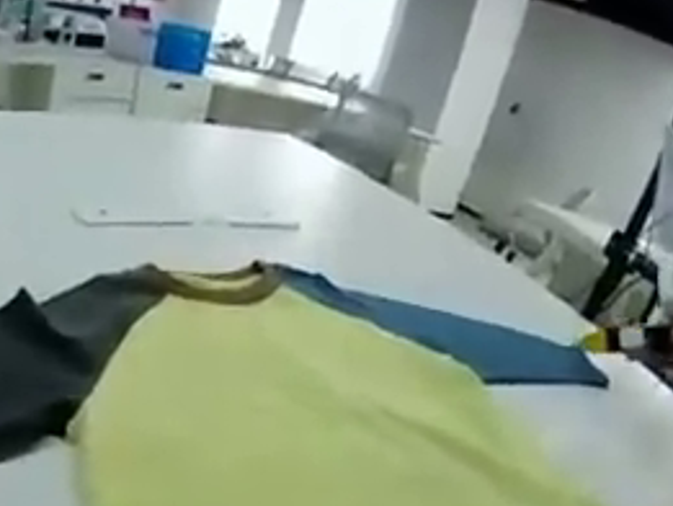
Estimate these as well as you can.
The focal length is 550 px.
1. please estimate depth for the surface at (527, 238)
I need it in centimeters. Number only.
318.3
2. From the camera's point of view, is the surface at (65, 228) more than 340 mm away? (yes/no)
Yes.
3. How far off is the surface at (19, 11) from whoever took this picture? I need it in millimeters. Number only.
4922
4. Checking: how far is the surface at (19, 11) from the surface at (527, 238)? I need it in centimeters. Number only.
549.8
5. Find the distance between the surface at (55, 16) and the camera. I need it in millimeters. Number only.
5232
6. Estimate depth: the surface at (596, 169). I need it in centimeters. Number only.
459.0
